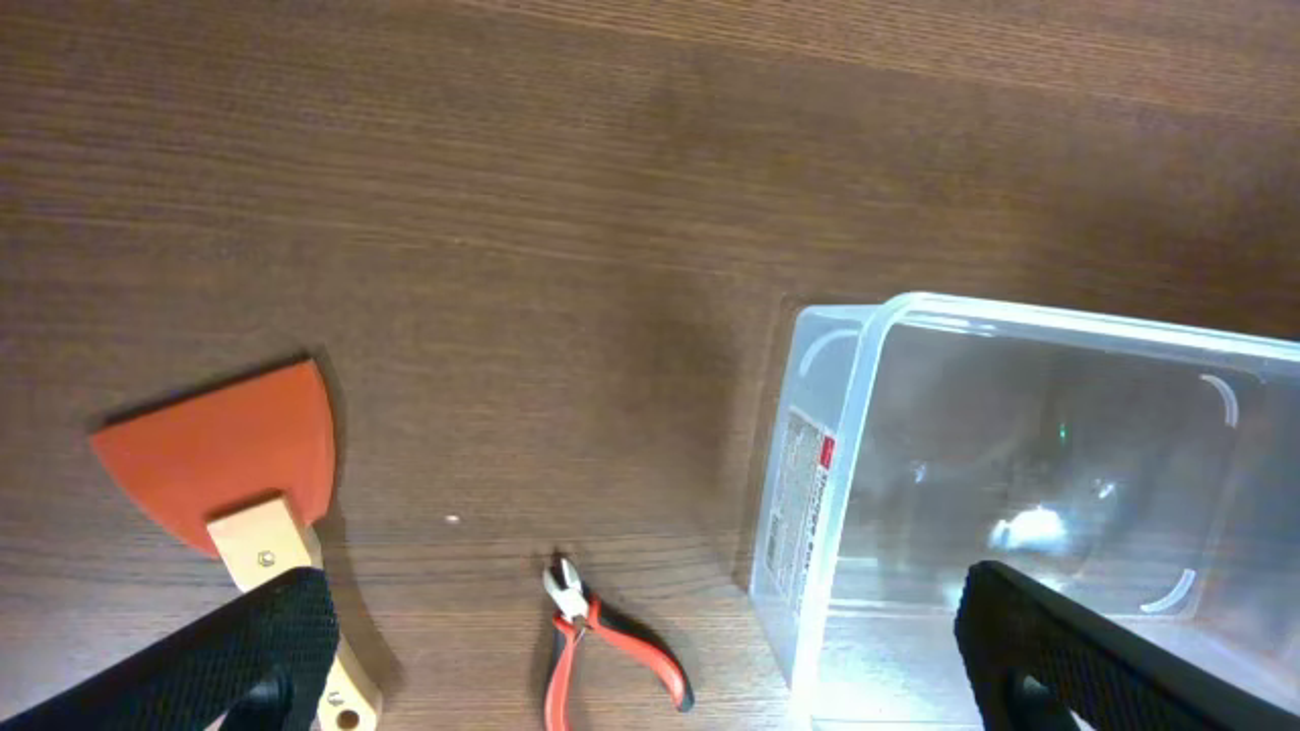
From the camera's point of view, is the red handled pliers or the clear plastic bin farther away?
The clear plastic bin.
